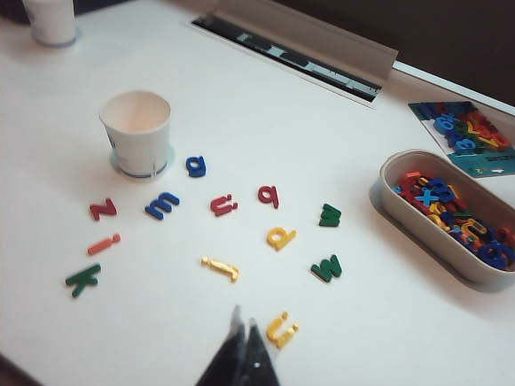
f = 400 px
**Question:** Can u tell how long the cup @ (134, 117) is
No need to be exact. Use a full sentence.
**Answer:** The estimate for the length of the cup @ (134, 117) is 10 centimeters.

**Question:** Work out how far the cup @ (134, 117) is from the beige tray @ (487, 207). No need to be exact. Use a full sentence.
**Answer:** As the crow flies, the cup @ (134, 117) to the beige tray @ (487, 207) is 43 centimeters.

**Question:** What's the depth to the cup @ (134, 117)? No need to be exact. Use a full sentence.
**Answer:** From the lens, the cup @ (134, 117) is about 47 centimeters away.

